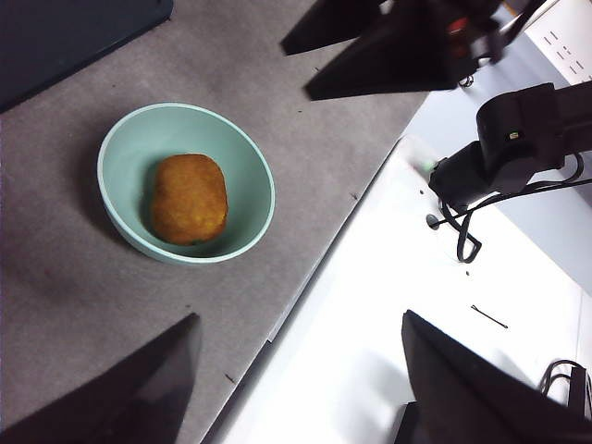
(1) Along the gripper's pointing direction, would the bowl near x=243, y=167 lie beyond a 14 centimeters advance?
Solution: yep
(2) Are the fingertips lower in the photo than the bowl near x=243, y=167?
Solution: Yep.
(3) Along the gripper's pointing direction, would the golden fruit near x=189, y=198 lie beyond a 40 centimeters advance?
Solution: nope
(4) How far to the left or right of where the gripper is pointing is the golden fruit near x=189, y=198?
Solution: 8 centimeters left, approximately.
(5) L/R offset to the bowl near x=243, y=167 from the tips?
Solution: About 5 centimeters left.
